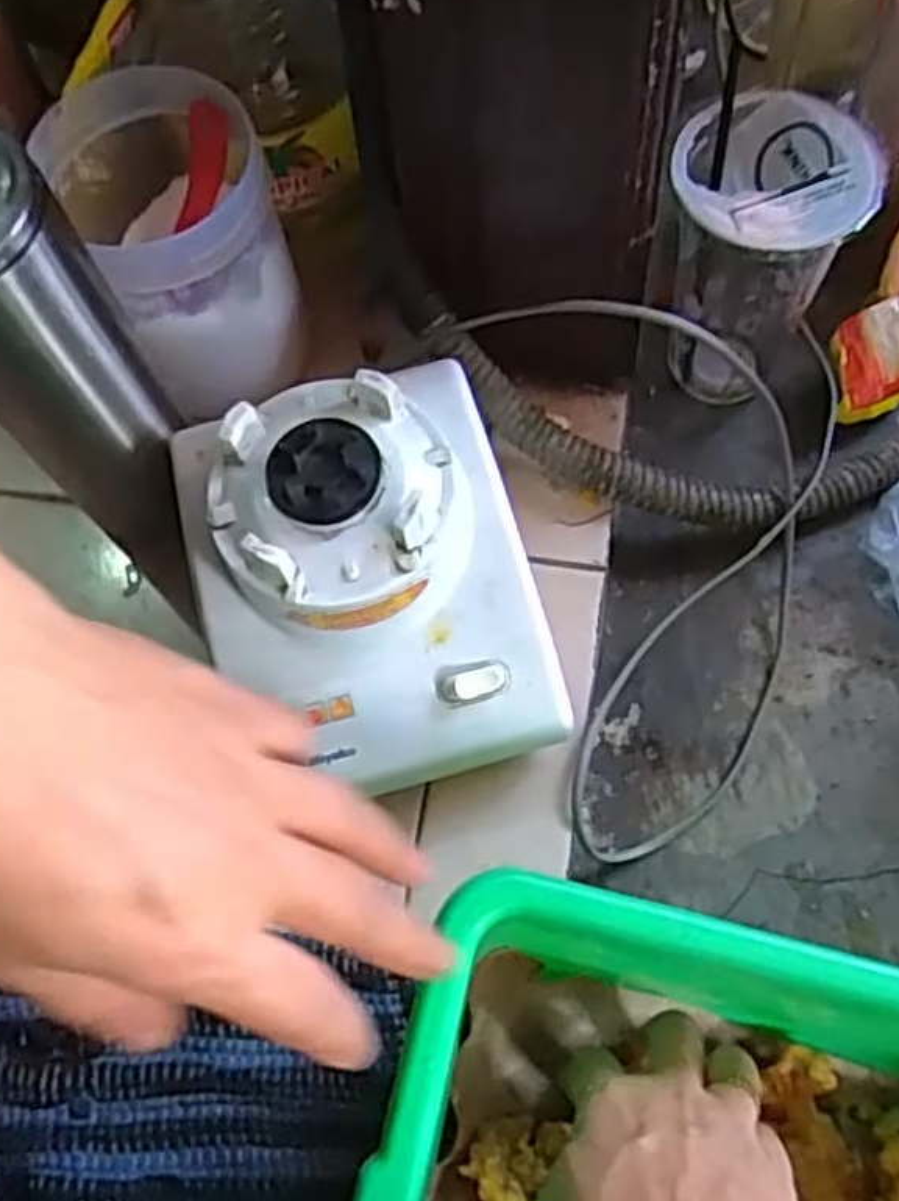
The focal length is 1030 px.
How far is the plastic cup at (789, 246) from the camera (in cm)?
52.2
